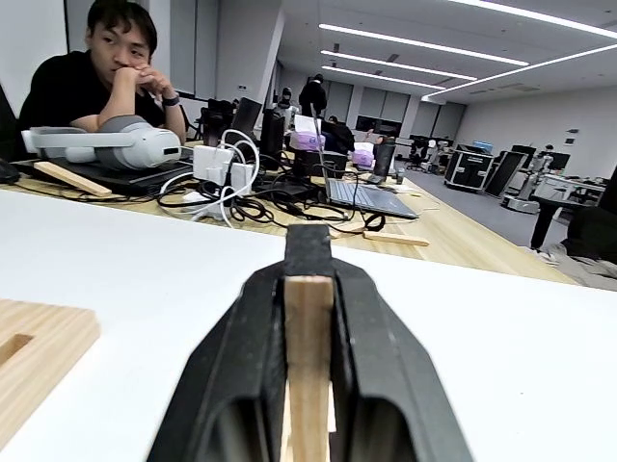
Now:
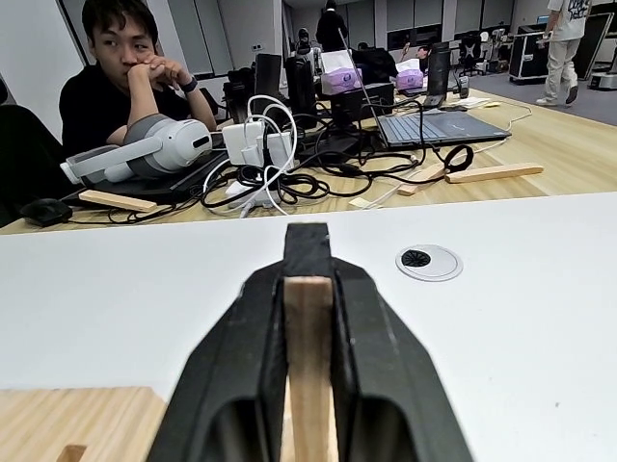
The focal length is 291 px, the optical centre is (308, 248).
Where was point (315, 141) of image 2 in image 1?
[272, 181]
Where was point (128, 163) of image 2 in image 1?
[95, 149]
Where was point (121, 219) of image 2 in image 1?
[72, 196]
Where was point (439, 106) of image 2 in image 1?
[378, 184]
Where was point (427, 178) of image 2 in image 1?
[350, 230]
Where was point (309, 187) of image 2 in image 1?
[258, 212]
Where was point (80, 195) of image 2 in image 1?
[35, 164]
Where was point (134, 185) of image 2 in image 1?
[92, 169]
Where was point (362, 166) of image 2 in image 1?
[304, 210]
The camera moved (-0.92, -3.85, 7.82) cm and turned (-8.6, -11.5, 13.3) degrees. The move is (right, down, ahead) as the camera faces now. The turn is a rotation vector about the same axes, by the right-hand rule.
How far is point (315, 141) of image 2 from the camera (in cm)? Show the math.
Match in image 1: (272, 181)
Lens distortion: small
Without the rotation = (272, 181) rotated by (8.6, 11.5, -13.3) degrees = (310, 138)
Shift in x = 310 − 315 = -5 px, too small to triangulate
Depth ≈ 60.5 cm
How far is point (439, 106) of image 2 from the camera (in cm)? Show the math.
Match in image 1: (378, 184)
Lens distortion: small
Without the rotation = (378, 184) rotated by (8.6, 11.5, -13.3) degrees = (424, 106)
Shift in x = 424 − 439 = -15 px
Pixels from centre = 424 − 308 = 116 px
Depth = (focal length × move right − pixels from centre × move ahead) ÷ shift = (291 × (-0.92) − 116 × 7.82) ÷ (-15) = (-267.72 − 907.12) ÷ (-15) = -1174.84 ÷ (-15) = 78.3 cm
